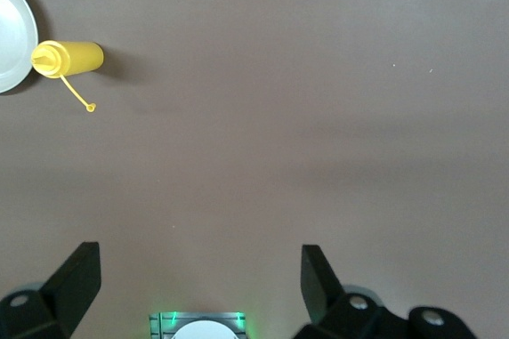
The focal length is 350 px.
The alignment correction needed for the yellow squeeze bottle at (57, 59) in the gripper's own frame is 19.8 cm to the left and 11.3 cm up.
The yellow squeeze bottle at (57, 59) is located 36.2 cm from the end effector's fingertips.
